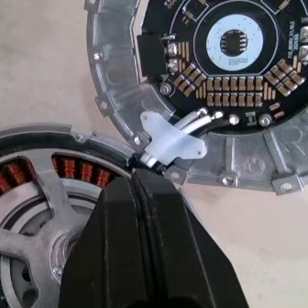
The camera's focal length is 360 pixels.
- Distance of the spot at (x=271, y=48) relative to the lid at (x=307, y=160)?
- roughly 0.032 m
- From where this photo was taken, how far away is the circuit board at (x=237, y=39)?
- roughly 0.107 m
- Estimate the distance from the camera to the spot at (x=253, y=79).
- roughly 0.108 m
- Which is nearer to us in this shot, the spot at (x=289, y=263) or the spot at (x=9, y=175)?
- the spot at (x=9, y=175)
- Report the depth value at the lid at (x=307, y=160).
- roughly 0.107 m
